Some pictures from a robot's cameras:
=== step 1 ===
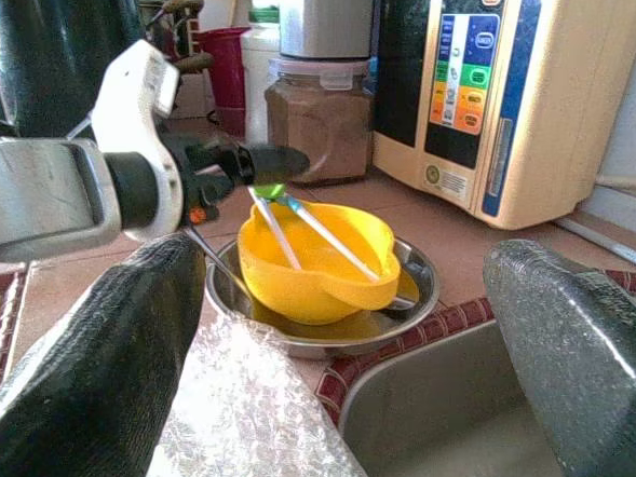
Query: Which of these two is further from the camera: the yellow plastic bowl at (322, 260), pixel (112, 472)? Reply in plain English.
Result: Checking the yellow plastic bowl at (322, 260) against pixel (112, 472), the farther from the camera turns out to be the yellow plastic bowl at (322, 260).
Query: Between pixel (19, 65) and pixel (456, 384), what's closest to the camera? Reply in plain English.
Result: Between pixel (456, 384) and pixel (19, 65), the nearer to the camera turns out to be pixel (456, 384).
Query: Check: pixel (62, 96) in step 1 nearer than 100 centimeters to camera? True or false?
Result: True.
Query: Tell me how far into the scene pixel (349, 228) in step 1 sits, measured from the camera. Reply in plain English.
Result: The camera's distance to pixel (349, 228) in step 1 comes out to 33.7 centimeters.
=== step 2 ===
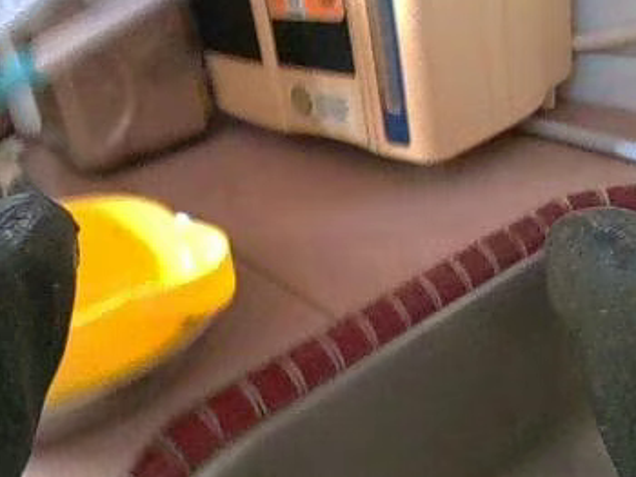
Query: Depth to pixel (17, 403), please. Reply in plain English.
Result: Measured from the camera, pixel (17, 403) is 7.6 centimeters away.
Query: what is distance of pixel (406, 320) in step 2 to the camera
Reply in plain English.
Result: From the look of it, pixel (406, 320) in step 2 is 32.5 centimeters from the camera.
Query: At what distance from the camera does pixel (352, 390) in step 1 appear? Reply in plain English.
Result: The photo places pixel (352, 390) in step 1 at a depth of 28.0 centimeters.
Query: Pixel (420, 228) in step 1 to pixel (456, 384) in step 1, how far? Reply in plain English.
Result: The distance separating pixel (420, 228) in step 1 and pixel (456, 384) in step 1 is roughly 16.1 centimeters.
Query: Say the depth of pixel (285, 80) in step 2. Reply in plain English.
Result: The camera's distance to pixel (285, 80) in step 2 comes out to 44.9 centimeters.
